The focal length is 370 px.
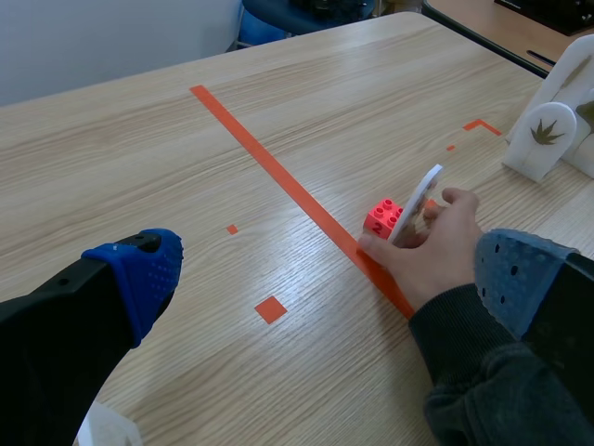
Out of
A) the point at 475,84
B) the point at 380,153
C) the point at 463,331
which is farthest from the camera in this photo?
the point at 475,84

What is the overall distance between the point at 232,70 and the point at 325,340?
1.357 ft

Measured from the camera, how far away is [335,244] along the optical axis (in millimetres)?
354

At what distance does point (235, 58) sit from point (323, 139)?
0.22m

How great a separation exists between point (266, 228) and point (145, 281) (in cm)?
26.0

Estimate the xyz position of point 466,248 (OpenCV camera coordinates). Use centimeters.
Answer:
(12.9, 1.4, 28.3)

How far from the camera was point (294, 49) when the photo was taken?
586 mm

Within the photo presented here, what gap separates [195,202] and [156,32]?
4.167ft

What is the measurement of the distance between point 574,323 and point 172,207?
338 mm

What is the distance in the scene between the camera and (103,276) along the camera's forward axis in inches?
3.26

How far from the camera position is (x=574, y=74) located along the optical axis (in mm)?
410

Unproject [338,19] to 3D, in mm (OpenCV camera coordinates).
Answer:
(145, -798, 1377)

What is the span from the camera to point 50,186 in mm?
355

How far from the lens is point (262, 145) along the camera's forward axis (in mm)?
432

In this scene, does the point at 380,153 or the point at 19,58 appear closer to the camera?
the point at 380,153

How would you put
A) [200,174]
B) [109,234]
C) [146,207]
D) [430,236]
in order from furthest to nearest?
[200,174] > [146,207] > [109,234] > [430,236]

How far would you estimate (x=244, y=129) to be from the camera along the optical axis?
445 millimetres

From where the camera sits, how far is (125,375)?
0.26m

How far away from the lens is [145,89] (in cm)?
47.2

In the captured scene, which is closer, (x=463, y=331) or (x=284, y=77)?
(x=463, y=331)

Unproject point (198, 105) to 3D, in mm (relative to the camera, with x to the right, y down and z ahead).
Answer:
(-130, -159, 465)

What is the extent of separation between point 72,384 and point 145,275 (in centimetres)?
3.0
